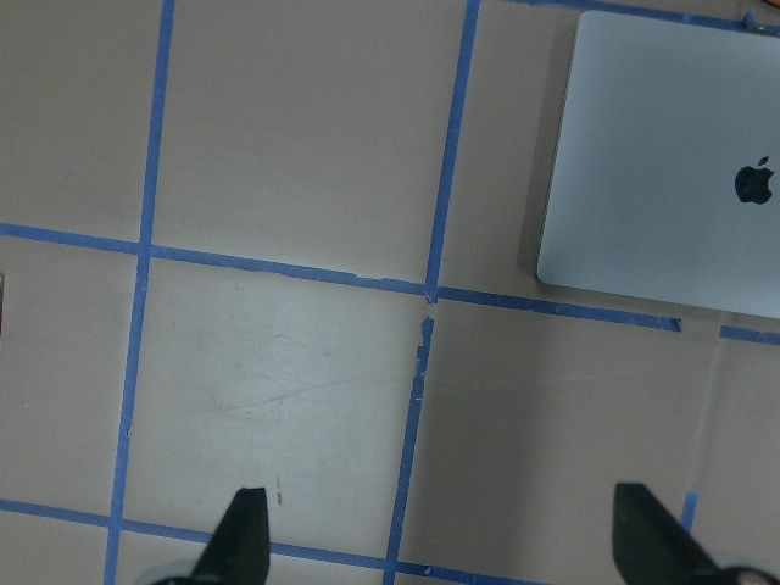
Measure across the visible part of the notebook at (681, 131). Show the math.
Real size ≈ 21.0 cm
Endpoints: (656, 299), (698, 27)
Apparent size = √((698 − 656)² + (299 − 27)²) = 275 px
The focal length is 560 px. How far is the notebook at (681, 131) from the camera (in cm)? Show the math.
Depth = focal length × real size / apparent size = 560 × 21.0 / 275 = 42.8 cm
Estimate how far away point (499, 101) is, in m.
0.441
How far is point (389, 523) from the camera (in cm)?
47.6
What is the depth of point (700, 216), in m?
0.440
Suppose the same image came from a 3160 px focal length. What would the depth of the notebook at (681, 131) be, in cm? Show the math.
Depth = focal length × real size / apparent size = 3160 × 21.0 / 275 = 241.3 cm
